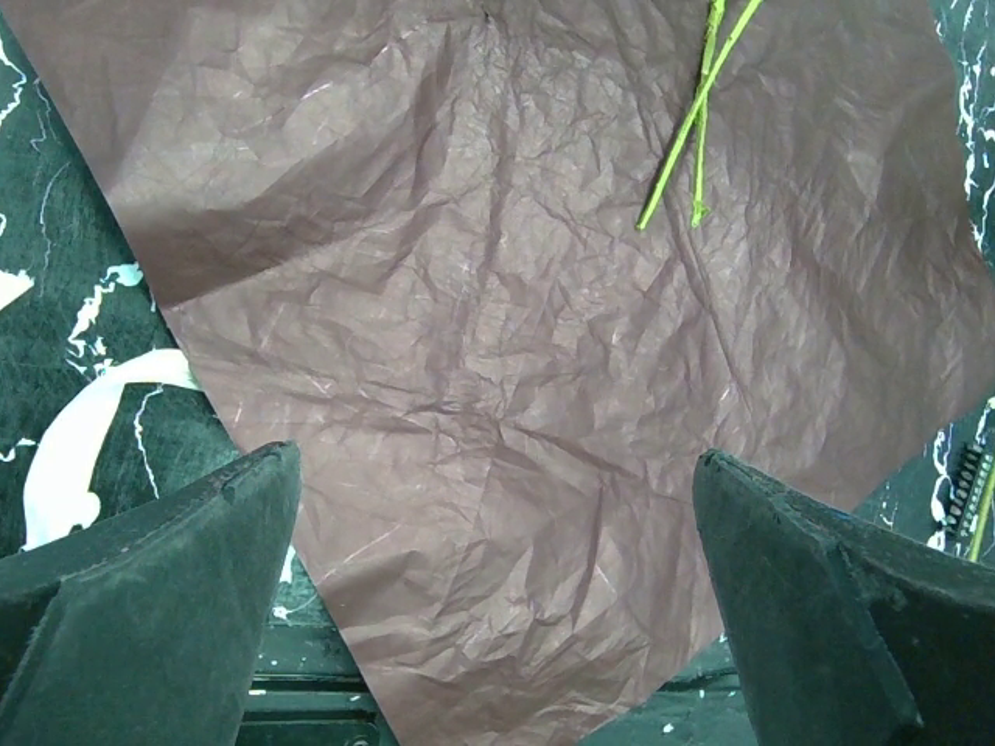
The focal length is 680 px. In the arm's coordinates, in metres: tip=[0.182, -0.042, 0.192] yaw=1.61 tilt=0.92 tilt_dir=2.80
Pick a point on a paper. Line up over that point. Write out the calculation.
Paper: pixel (372, 162)
Spot straight below the gripper: (327, 401)
Offset right in the image ~ 0.021 m
Offset up in the image ~ 0.110 m
Image right, in the arm's axes = (cos(yaw), sin(yaw)) = (cos(1.61), sin(1.61)) = (-0.039, 0.999)
Image up, in the arm's axes = (-sin(yaw), cos(yaw)) = (-0.999, -0.039)
Move = offset right * image right + offset up * image up = 0.021 * (-0.039, 0.999) + 0.110 * (-0.999, -0.039) = (-0.111, 0.017) m
New position = tip + move = (0.182, -0.042) + (-0.111, 0.017) = (0.071, -0.025) m
Length of the move = sqrt((-0.111)**2 + 0.017**2) = 0.112 m
Lined up already (within 0.02 m)? 0.112 >= 0.02, so no
